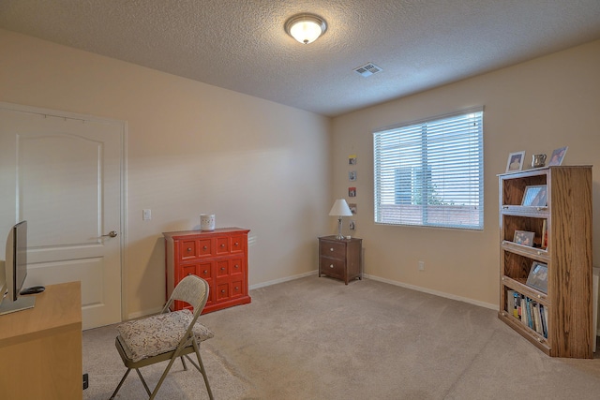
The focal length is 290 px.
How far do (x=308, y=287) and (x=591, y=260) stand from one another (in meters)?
3.06

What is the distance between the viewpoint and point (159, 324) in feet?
6.29

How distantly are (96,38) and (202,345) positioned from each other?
2968mm

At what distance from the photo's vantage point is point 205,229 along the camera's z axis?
3.57 m

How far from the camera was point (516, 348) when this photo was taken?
2.54 meters

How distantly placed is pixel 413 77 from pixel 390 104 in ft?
2.92

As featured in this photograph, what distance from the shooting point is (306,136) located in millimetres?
4953

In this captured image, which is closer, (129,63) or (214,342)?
(214,342)

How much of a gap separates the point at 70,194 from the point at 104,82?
3.93 ft

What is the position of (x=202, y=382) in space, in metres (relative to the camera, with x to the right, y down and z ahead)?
(-0.69, 1.30, 2.09)

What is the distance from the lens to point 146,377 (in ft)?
7.05

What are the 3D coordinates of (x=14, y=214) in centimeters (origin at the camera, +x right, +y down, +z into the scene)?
(-254, 12, 262)

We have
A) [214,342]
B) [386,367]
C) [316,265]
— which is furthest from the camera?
[316,265]

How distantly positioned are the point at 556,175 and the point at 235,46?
10.1ft

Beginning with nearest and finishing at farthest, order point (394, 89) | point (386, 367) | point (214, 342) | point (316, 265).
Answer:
point (386, 367)
point (214, 342)
point (394, 89)
point (316, 265)

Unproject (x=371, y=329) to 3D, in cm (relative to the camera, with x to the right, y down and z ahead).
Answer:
(71, 128, 293)

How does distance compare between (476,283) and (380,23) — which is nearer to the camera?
(380,23)

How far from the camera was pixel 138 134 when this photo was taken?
3.28 m

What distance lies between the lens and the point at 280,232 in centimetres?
461

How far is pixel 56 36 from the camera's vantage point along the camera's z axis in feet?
8.79

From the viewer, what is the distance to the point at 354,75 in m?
3.51

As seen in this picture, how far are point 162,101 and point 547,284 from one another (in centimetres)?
426
